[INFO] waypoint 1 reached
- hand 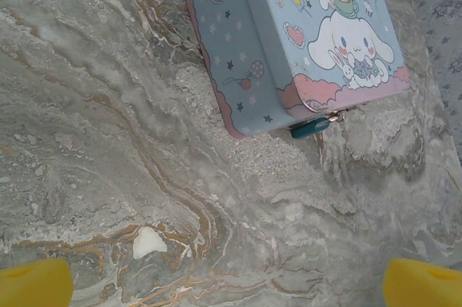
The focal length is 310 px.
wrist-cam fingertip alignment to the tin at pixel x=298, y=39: Right: 5 centimeters / up: 5 centimeters
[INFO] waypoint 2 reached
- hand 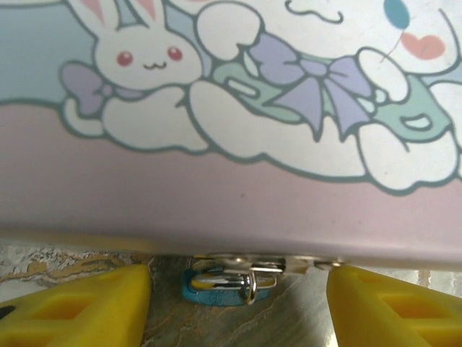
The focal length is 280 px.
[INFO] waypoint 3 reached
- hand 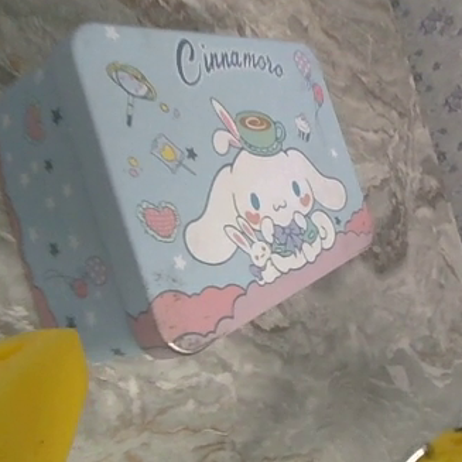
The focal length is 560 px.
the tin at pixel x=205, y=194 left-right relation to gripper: Left
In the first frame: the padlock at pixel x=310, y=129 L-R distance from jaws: Right: 8 centimeters
